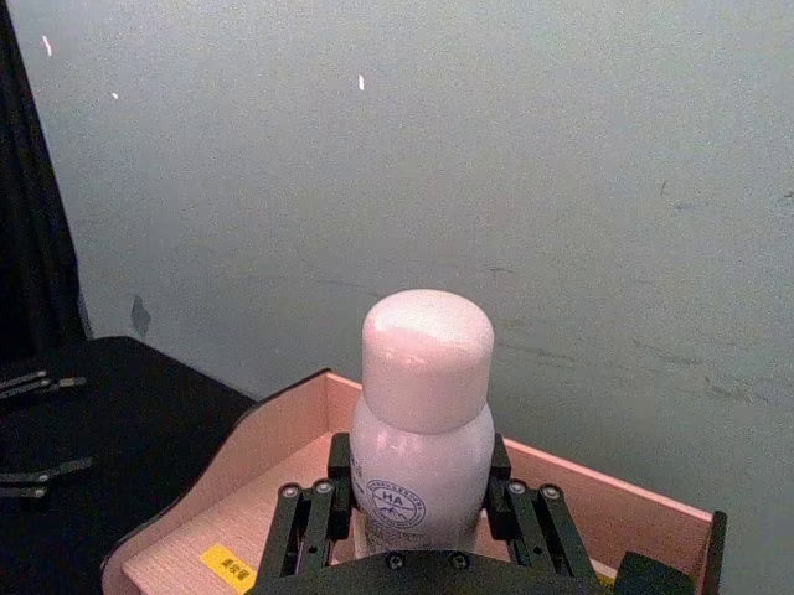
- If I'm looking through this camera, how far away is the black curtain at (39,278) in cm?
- From where the picture was taken, the black curtain at (39,278) is about 85 centimeters away.
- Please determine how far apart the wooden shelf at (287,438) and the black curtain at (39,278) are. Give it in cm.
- The vector from the wooden shelf at (287,438) to the black curtain at (39,278) has a length of 73 centimeters.
